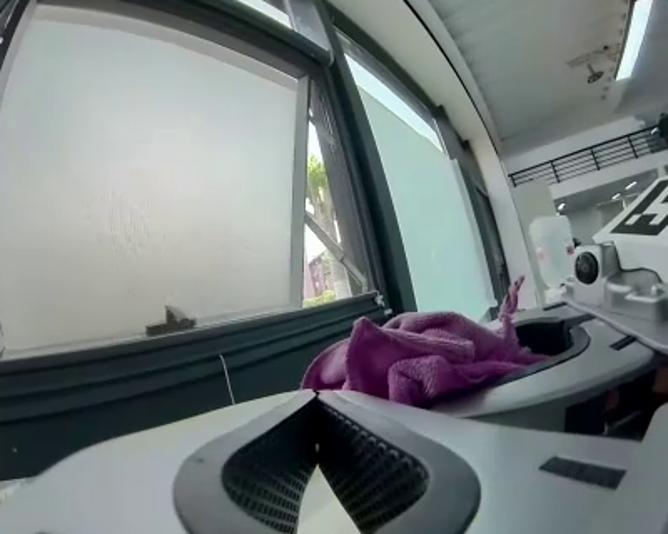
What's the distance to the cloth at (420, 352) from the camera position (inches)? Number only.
3.9
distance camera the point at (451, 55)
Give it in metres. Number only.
1.472
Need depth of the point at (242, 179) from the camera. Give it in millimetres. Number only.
567
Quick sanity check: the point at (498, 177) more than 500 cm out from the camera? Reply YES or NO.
NO.
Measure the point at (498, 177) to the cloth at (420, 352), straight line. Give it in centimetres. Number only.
320.3
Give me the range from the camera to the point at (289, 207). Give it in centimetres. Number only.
66.3
